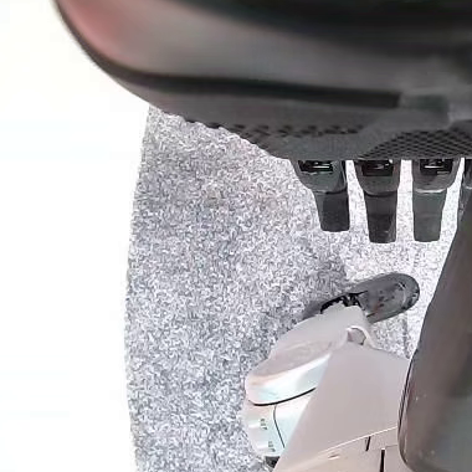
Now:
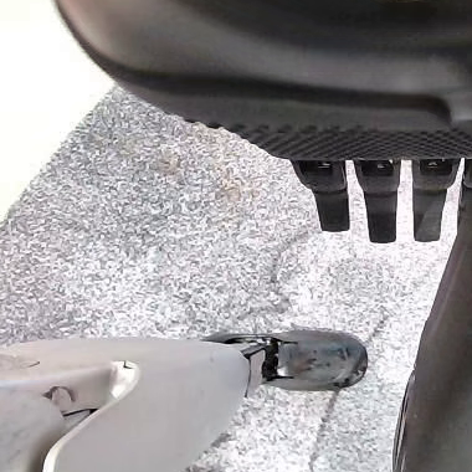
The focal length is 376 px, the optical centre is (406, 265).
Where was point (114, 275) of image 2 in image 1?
[219, 292]
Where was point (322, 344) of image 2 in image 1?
[383, 285]
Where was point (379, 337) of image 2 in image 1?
[419, 265]
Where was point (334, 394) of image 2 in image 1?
[404, 315]
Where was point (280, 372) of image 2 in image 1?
[365, 313]
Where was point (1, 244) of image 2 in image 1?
[129, 301]
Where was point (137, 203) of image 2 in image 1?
[206, 235]
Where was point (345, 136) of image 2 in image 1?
on the gripper
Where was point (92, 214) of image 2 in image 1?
[179, 256]
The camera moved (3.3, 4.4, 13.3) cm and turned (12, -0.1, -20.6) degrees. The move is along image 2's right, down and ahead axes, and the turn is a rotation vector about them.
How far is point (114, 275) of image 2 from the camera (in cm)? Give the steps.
Same point in image 1: (219, 292)
Lens distortion: small
Without the rotation = (219, 292) rotated by (-12, 0.1, 20.6) degrees = (205, 302)
Shift in x = 205 - 114 = 91 px
Pixels from centre = 205 - 406 = -201 px
Depth = (focal length × move right - pixels from centre × move ahead) / shift = (376 × 3.3 - (-201) × 13.3) / 91 = (1240.8 - (-2673.3)) / 91 = 3914.1 / 91 = 43.0 cm
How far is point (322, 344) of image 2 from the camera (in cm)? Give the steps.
Same point in image 1: (383, 285)
Lens distortion: small
Without the rotation = (383, 285) rotated by (-12, 0.1, 20.6) degrees = (363, 355)
Shift in x = 363 - 322 = 41 px
Pixels from centre = 363 - 406 = -43 px
Depth = (focal length × move right - pixels from centre × move ahead) / shift = (376 × 3.3 - (-43) × 13.3) / 41 = (1240.8 - (-571.9)) / 41 = 1812.7 / 41 = 44.2 cm
